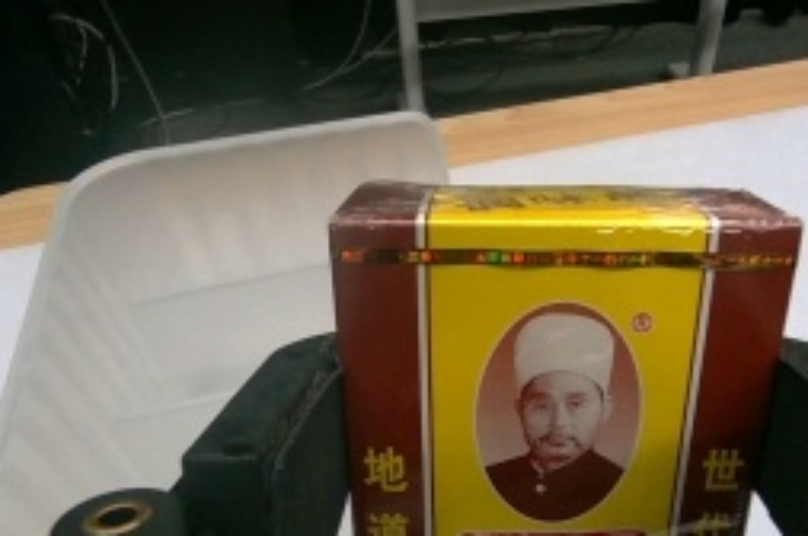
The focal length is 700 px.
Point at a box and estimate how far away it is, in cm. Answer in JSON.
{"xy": [563, 314], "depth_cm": 8.4}
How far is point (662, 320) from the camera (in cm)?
8.4
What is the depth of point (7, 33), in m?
1.115
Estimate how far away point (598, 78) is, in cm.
177.7
